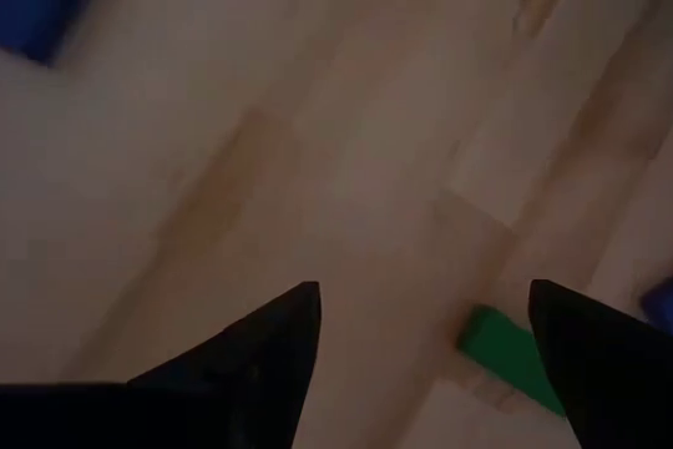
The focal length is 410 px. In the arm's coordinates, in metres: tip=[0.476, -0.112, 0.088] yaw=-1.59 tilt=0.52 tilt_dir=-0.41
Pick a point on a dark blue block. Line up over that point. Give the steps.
Dark blue block: at (28, 23)
Spot straight below the gripper: (373, 291)
Error right in the image ~ -0.144 m
Error up in the image ~ 0.108 m
Image right, in the arm's axes = (cos(yaw), sin(yaw)) = (cos(-1.59), sin(-1.59)) = (-0.019, -1.000)
Image up, in the arm's axes = (-sin(yaw), cos(yaw)) = (1.000, -0.019)
Move = error right * image right + error up * image up = -0.144 * (-0.019, -1.000) + 0.108 * (1.000, -0.019) = (0.111, 0.142) m
Goal = tip + move = (0.476, -0.112) + (0.111, 0.142) = (0.587, 0.030) m
Distance to move = sqrt(0.111**2 + 0.142**2) = 0.180 m
Lined up before the move (within 0.02 m)? 0.180 >= 0.02, so no
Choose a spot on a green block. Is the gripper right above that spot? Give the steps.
Green block: at (495, 343)
Spot straight below the gripper: (373, 291)
Error right in the image ~ 0.056 m
Error up in the image ~ -0.024 m
Image right, in the arm's axes = (cos(yaw), sin(yaw)) = (cos(-1.59), sin(-1.59)) = (-0.019, -1.000)
Image up, in the arm's axes = (-sin(yaw), cos(yaw)) = (1.000, -0.019)
Move = error right * image right + error up * image up = 0.056 * (-0.019, -1.000) + (-0.024) * (1.000, -0.019) = (-0.025, -0.056) m
Goal = tip + move = (0.476, -0.112) + (-0.025, -0.056) = (0.451, -0.168) m
Distance to move = sqrt((-0.025)**2 + (-0.056)**2) = 0.061 m
Lined up (within 0.02 m)? 0.061 >= 0.02, so no
